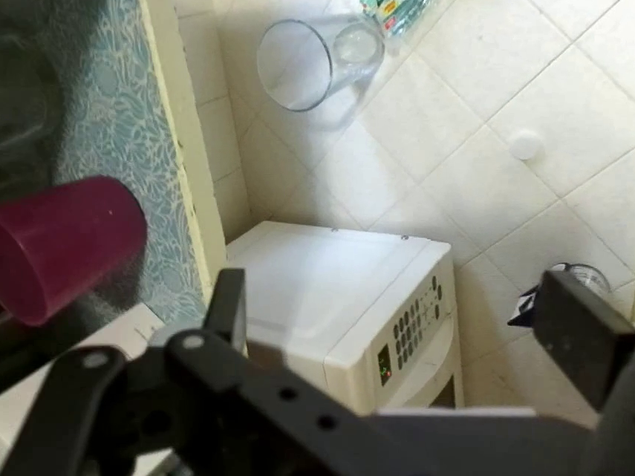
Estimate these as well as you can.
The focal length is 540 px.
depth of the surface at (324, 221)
29.4in

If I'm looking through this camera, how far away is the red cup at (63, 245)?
11.6in

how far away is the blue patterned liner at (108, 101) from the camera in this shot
12.5in

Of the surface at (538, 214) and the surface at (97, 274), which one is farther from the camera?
The surface at (538, 214)

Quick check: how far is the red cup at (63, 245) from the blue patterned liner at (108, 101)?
3.6in

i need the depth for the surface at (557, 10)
19.6in

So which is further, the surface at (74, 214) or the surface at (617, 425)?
The surface at (74, 214)

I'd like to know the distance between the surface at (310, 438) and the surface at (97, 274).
10.8in

